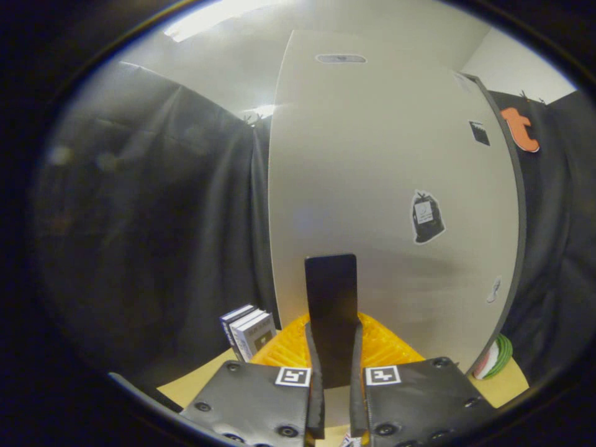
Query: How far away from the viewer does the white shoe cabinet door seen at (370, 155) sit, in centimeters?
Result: 15.8
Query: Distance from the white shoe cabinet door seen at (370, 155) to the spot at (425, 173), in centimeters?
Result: 5.4
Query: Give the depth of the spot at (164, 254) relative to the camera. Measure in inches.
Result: 25.3
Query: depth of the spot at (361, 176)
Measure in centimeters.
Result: 15.8
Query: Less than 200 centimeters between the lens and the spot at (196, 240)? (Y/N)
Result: Y
